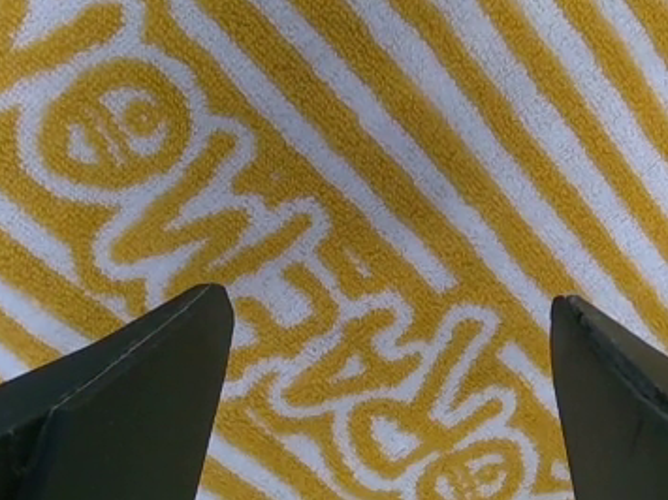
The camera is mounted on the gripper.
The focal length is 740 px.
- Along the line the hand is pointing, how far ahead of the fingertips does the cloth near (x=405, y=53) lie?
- Estimated 0.062 meters.
